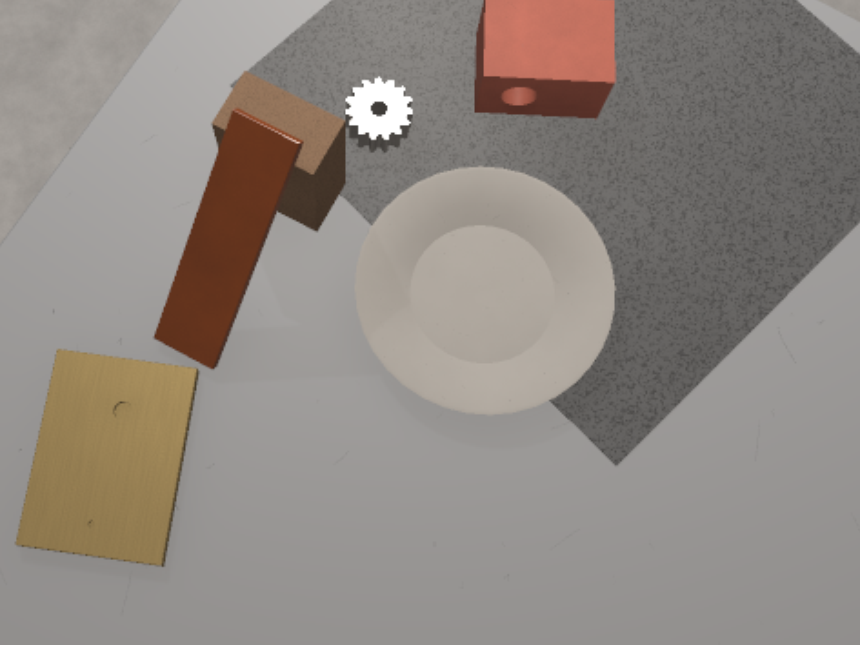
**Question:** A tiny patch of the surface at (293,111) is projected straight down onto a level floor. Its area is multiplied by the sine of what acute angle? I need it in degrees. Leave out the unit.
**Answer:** 90

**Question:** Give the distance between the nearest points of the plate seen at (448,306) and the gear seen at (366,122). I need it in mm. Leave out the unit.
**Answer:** 38

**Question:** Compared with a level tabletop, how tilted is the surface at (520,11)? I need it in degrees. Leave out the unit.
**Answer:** 0

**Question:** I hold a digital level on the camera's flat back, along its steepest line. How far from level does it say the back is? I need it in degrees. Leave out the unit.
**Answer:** 17

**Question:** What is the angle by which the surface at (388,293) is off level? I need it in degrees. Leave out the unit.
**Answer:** 20

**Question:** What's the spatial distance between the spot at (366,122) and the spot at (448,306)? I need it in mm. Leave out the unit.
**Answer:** 145

